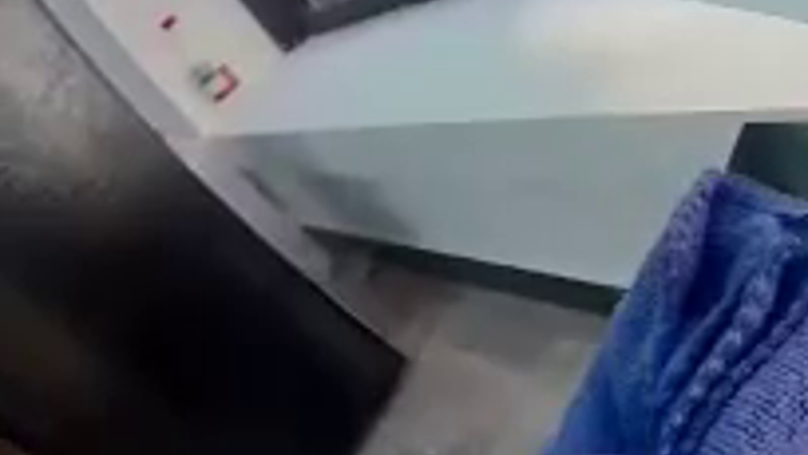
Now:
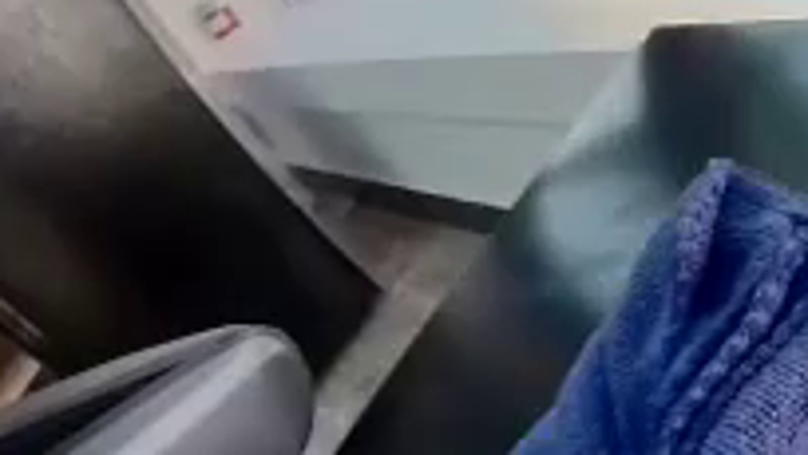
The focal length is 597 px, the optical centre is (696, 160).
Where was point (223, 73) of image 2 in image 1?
[224, 137]
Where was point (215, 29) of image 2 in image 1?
[214, 91]
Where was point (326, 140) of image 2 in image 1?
[339, 203]
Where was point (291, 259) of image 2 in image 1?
[305, 332]
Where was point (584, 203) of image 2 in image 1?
hidden
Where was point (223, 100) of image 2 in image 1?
[225, 167]
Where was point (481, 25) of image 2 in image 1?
[494, 80]
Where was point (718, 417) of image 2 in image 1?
on the gripper
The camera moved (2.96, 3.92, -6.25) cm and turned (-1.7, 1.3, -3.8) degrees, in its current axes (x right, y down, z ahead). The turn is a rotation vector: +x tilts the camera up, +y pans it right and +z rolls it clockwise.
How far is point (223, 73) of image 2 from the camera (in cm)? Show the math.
Same point in image 1: (224, 137)
Lens distortion: too large to triangulate
Depth ≈ 99.8 cm
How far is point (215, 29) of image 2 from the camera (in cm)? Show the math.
Same point in image 1: (214, 91)
Lens distortion: too large to triangulate
Depth ≈ 107.8 cm
